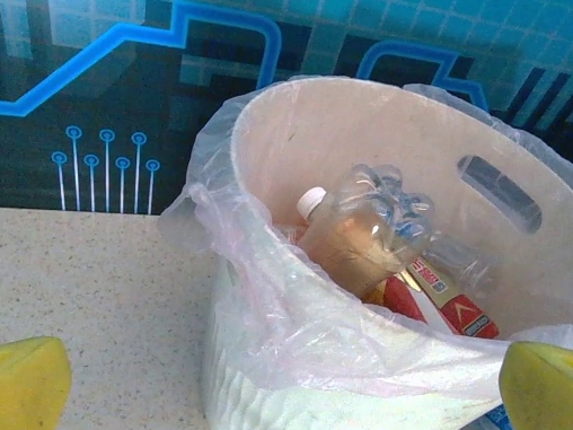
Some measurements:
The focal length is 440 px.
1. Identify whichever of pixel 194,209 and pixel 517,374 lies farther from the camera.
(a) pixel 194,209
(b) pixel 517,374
(a)
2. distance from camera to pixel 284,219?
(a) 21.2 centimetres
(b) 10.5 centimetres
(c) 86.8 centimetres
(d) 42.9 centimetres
(d)
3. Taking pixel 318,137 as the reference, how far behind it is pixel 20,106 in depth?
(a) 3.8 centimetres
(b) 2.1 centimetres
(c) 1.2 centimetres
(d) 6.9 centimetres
(d)
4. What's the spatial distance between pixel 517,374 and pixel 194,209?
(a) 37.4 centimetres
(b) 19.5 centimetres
(b)
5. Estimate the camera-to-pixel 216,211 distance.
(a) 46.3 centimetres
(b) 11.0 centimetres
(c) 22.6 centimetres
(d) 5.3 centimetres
(c)
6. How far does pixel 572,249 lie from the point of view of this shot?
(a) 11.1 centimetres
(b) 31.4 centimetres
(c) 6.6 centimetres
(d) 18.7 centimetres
(b)
